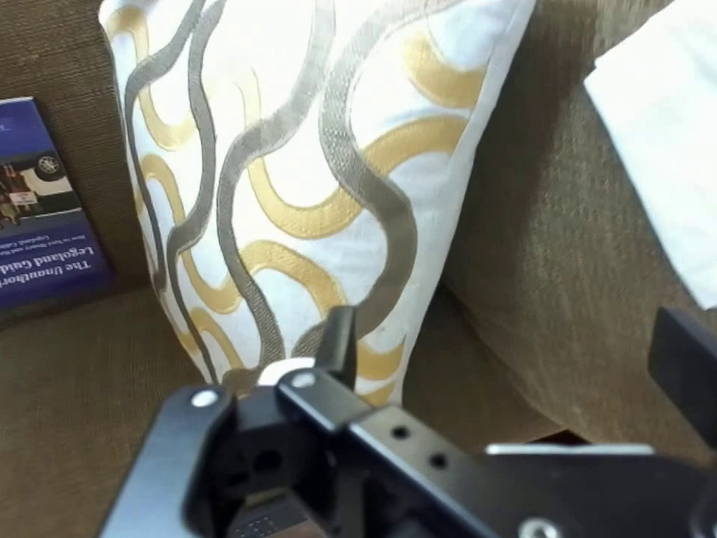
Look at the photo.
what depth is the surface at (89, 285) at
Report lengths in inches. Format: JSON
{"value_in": 28.0}
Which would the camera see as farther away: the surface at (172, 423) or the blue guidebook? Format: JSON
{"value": "blue guidebook"}
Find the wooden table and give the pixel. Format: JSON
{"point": null}
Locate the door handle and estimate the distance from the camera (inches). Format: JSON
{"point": null, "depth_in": null}
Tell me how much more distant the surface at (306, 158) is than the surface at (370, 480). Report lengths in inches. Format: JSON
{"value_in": 9.0}
